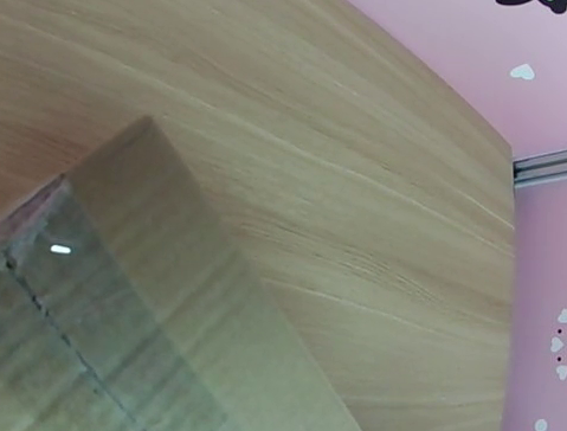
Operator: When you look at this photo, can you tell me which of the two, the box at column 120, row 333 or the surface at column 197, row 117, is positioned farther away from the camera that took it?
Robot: the surface at column 197, row 117
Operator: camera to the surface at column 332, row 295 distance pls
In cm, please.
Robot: 42.9 cm
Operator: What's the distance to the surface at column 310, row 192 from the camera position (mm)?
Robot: 429 mm
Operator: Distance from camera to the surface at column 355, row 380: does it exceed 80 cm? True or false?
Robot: false
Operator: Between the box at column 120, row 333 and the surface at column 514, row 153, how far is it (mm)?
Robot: 795 mm
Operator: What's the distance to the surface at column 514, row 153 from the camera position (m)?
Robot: 0.780 m
